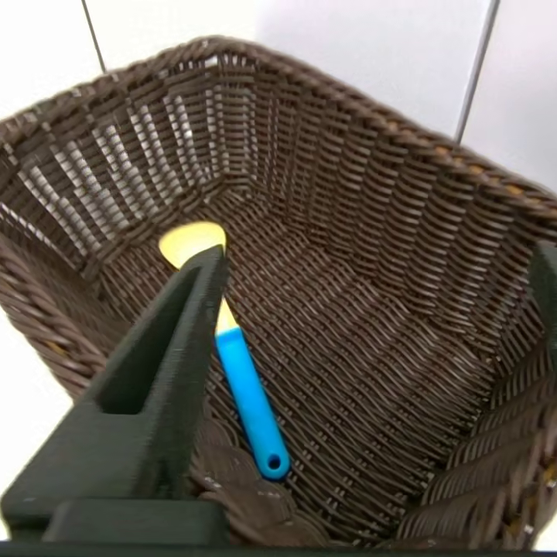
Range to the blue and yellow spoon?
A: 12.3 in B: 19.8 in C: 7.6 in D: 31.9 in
A
